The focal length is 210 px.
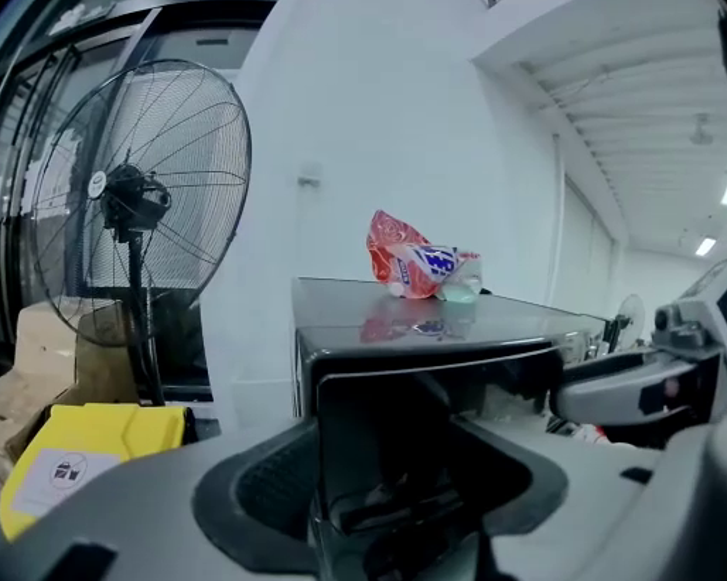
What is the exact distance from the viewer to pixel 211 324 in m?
0.718

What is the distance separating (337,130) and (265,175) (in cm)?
35.1

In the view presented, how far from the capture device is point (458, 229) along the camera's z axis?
1046 mm

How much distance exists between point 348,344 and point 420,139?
1.152 metres

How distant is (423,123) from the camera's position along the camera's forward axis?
0.901 metres

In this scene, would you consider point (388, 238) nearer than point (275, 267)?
Yes

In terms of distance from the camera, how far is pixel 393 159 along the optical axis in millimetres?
884

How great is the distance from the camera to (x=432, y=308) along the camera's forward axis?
179 mm

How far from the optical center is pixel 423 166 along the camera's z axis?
3.063 ft

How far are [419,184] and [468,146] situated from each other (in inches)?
17.79

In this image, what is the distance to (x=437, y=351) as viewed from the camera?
0.096 m

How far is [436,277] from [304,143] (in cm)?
78.9

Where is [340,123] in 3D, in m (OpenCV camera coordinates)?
(-0.108, -0.706, 0.788)

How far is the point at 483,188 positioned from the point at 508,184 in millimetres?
277

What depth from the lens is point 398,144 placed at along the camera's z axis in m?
0.879

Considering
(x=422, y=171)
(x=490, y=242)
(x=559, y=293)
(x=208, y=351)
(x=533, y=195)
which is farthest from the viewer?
(x=559, y=293)

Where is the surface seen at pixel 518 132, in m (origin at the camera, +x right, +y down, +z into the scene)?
(1.078, -1.180, 1.132)

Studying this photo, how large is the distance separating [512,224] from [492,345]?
4.909 feet

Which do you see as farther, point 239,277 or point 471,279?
point 239,277

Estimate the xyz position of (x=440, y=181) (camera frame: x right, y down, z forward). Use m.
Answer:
(0.375, -0.554, 0.975)

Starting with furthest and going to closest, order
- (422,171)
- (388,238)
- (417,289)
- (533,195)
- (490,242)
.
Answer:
1. (533,195)
2. (490,242)
3. (422,171)
4. (388,238)
5. (417,289)

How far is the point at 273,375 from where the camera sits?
809mm
